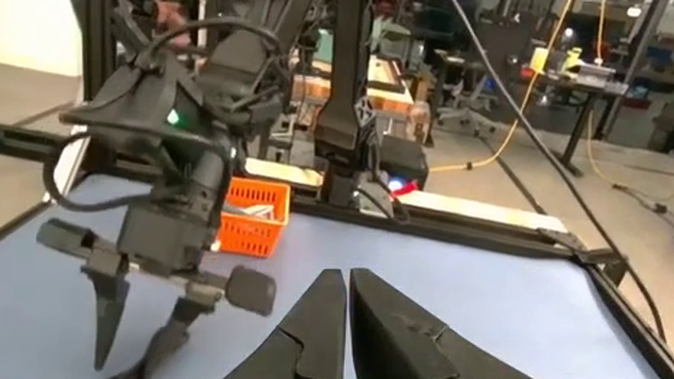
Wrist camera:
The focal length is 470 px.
Depth to the spot at (509, 193), please.
10.8 feet

Estimate how far from the lens the spot at (9, 307) is.
1.3 feet

I'm wondering how far the spot at (399, 84) is from the spot at (469, 352).
5.9 feet

From the camera, how far is the spot at (469, 352)?
0.2 feet

Okay, the spot at (519, 171) versus the spot at (275, 83): which one's closer to the camera?
the spot at (275, 83)

What's the depth of the spot at (399, 84) in this frame?
6.0 feet

Looking at this photo, what's the depth of the spot at (564, 136)?
14.5 feet

